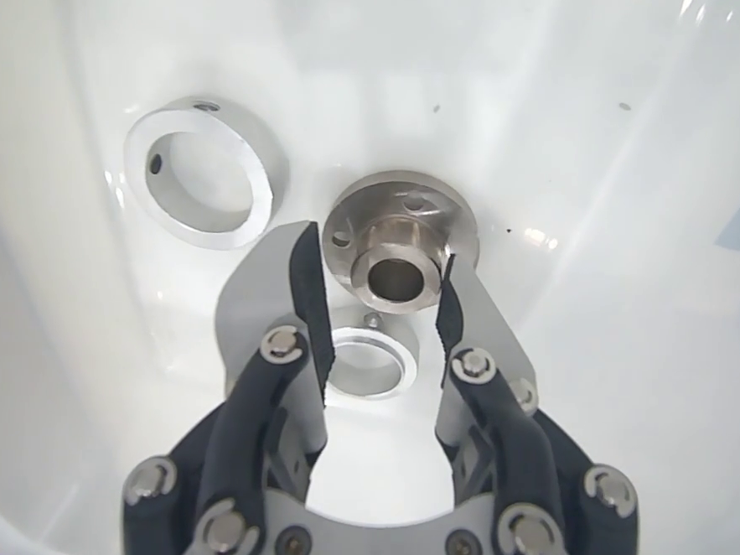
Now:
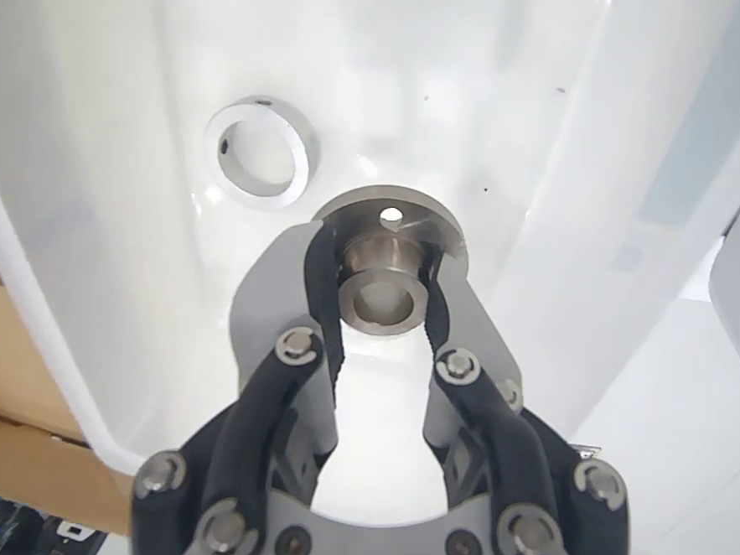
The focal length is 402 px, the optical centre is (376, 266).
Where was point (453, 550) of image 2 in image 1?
on the gripper
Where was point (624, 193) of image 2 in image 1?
[685, 241]
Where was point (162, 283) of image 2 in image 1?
[94, 321]
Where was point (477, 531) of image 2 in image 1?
on the gripper
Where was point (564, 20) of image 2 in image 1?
[640, 9]
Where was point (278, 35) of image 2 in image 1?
[226, 11]
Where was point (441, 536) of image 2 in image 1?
on the gripper
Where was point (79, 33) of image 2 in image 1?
out of view
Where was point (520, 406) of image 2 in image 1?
on the gripper
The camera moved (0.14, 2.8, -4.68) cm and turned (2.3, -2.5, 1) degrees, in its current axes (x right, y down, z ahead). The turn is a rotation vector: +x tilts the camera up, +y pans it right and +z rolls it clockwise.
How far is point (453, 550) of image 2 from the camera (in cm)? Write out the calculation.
In image 1: it moves with the camera, so can't triangulate
Depth by eye: about 5.8 cm
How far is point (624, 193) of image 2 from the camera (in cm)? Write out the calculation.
In image 1: (685, 241)
Lens distortion: too large to triangulate
Depth by eye: about 17.8 cm
